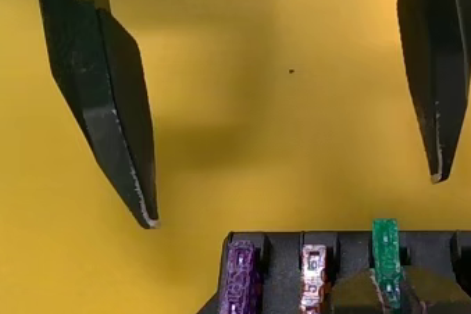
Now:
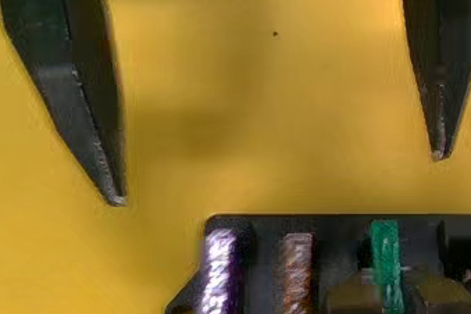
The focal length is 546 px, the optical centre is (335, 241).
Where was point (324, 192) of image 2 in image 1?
[341, 216]
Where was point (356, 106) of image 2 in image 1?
[370, 132]
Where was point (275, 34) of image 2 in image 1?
[290, 64]
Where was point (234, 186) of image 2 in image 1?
[252, 211]
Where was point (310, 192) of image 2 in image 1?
[327, 216]
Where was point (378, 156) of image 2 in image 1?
[393, 180]
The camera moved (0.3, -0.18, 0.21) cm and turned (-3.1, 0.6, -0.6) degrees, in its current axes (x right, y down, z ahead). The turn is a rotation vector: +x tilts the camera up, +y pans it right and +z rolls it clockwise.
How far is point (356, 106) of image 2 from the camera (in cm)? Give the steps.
Same point in image 1: (370, 132)
Lens distortion: small
With the camera's turn undone = (370, 132) rotated by (3.1, -0.6, 0.6) degrees = (366, 101)
Shift in x = 366 - 356 = 10 px
Pixels from centre = 366 - 335 = 31 px
Depth = (focal length · move right - pixels from centre · move ahead) / shift = (546 · 0.3 - 31 · 0.21) / 10 = (163.8 - 6.51) / 10 = 157.29 / 10 = 15.7 cm
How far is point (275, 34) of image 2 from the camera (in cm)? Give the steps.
Same point in image 1: (290, 64)
Lens distortion: small
With the camera's turn undone = (290, 64) rotated by (3.1, -0.6, 0.6) degrees = (285, 30)
Shift in x = 285 - 275 = 10 px
Pixels from centre = 285 - 335 = -50 px
Depth = (focal length · move right - pixels from centre · move ahead) / shift = (546 · 0.3 - (-50) · 0.21) / 10 = (163.8 - (-10.5)) / 10 = 174.3 / 10 = 17.4 cm
